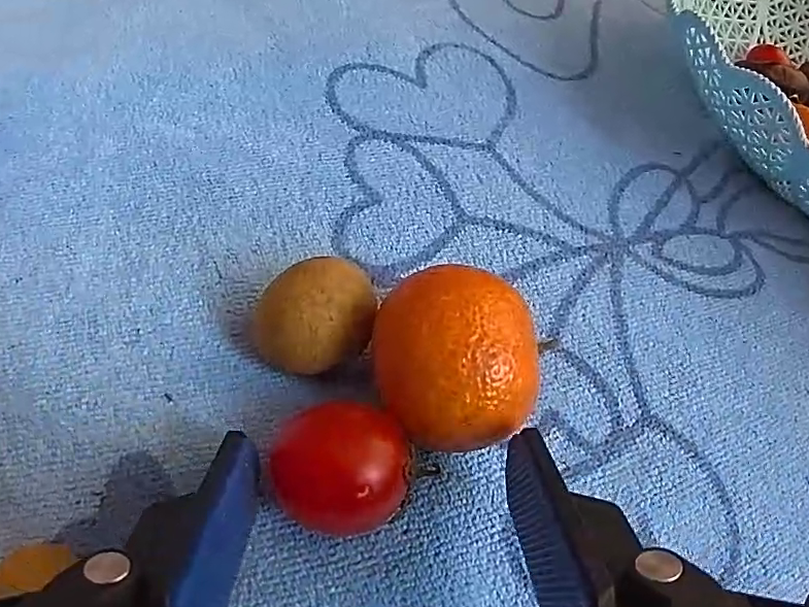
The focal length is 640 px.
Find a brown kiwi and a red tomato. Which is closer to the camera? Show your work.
Brown kiwi: at (314, 314), depth: about 13.2 cm
Red tomato: at (340, 466), depth: about 11.0 cm
Depths: 11.0 < 13.2
Closer to the camera: red tomato
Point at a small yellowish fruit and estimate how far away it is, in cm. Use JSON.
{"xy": [31, 567], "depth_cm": 8.9}
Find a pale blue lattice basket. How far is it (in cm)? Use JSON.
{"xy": [750, 98], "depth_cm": 18.5}
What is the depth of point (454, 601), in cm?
11.5
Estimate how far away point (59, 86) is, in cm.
19.5
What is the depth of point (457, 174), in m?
0.196
